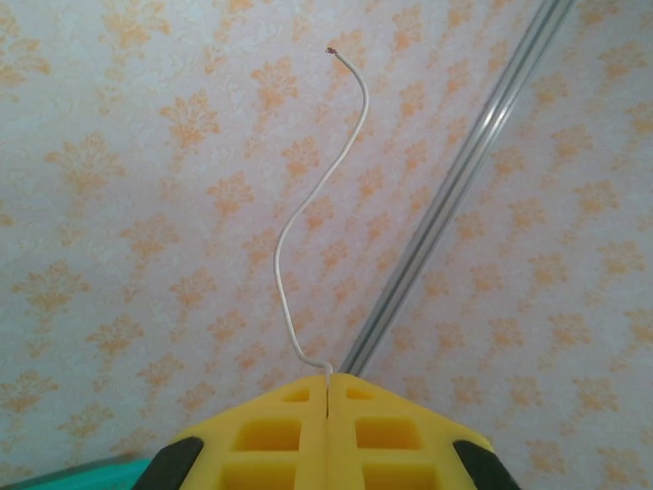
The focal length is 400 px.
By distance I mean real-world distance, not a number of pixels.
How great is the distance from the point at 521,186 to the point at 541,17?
26.4cm

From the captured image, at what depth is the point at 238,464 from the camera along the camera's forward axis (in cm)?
5.9

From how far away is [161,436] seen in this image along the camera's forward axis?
56.4 cm

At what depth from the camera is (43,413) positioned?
0.421m

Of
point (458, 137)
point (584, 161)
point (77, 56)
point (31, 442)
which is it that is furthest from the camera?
point (458, 137)

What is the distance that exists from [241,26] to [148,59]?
0.288 feet

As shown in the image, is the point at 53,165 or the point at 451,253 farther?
the point at 451,253

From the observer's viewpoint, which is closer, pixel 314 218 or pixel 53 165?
pixel 53 165

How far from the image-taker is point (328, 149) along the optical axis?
49.3 cm

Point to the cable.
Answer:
[278, 277]

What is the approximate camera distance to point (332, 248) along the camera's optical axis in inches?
23.64

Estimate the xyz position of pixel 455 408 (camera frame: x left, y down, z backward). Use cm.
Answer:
(-23.3, 28.3, -69.4)

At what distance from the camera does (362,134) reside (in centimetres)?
51.8

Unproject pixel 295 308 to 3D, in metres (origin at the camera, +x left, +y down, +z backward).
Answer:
(0.040, 0.097, -0.620)

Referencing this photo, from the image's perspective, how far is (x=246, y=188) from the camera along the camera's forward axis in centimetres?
44.4

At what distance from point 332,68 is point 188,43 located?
6.42 inches

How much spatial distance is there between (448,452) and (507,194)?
68.0 cm

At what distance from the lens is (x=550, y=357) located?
1.985 feet
